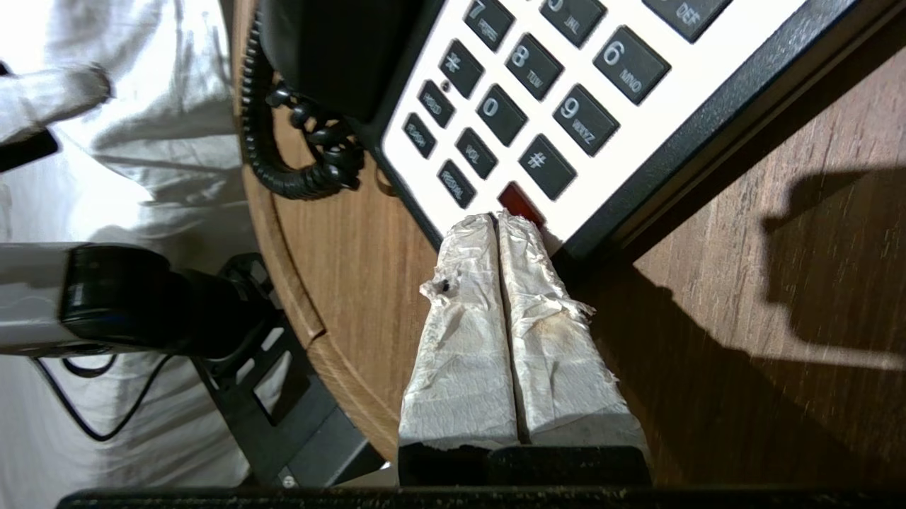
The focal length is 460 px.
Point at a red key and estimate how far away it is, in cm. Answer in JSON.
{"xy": [520, 201], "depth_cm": 12.2}
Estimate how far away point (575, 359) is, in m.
0.080
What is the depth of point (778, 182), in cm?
11.4
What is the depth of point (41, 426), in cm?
75.2
